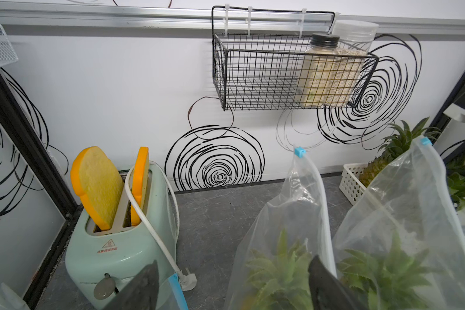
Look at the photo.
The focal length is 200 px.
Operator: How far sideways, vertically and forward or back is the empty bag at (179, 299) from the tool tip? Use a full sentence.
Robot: Measured from the fingertips in the gripper frame, the empty bag at (179, 299) lies 81 mm to the left, 224 mm down and 115 mm forward.
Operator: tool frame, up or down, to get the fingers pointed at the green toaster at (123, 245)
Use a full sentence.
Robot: To aim directly at the green toaster at (123, 245), the end effector must shift, in its own frame, down.
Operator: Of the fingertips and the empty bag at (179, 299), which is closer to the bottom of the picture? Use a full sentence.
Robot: The empty bag at (179, 299) is nearer the bottom of the picture than the fingertips.
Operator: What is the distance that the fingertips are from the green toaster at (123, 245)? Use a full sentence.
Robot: The gap from the gripper tips to the green toaster at (123, 245) is around 245 mm.
